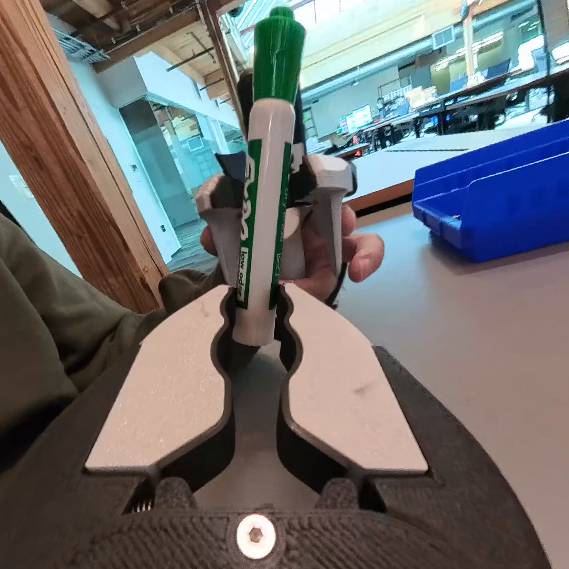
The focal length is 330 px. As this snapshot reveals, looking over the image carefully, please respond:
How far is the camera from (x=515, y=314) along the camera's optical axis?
0.318m

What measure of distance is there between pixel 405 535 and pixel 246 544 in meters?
0.025

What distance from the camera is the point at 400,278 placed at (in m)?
0.459

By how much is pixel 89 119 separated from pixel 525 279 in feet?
3.295

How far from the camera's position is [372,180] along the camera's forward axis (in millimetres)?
1004

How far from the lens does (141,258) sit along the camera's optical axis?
891 millimetres

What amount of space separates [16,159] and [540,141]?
3.495 ft

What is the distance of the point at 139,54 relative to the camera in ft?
16.138

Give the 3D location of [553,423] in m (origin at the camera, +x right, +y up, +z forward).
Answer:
(0.162, -0.087, 0.208)

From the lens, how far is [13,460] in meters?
0.242

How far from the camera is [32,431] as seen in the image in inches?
10.32

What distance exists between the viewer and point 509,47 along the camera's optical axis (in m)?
5.468

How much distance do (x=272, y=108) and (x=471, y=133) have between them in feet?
4.446

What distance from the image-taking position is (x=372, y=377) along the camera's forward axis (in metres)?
0.084

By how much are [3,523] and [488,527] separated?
0.268ft

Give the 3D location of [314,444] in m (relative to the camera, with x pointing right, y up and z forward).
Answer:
(0.006, -0.034, 0.066)

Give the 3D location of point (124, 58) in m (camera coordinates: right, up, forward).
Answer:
(-2.304, 3.176, 4.718)

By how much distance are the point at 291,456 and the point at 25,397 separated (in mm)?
305
